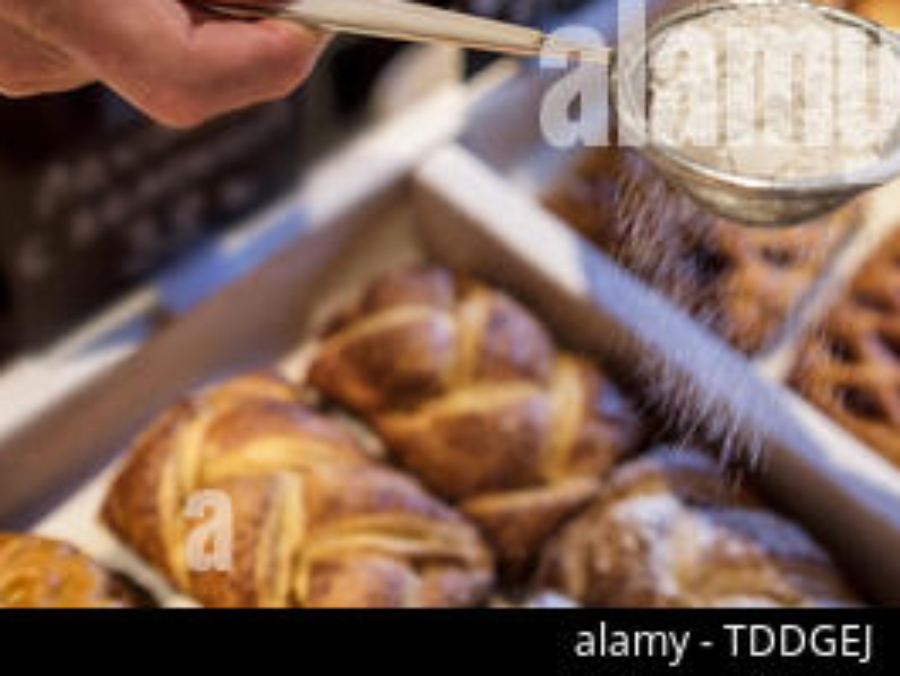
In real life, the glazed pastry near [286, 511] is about 11.5 centimeters long.
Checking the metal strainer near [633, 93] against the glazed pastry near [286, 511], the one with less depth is the metal strainer.
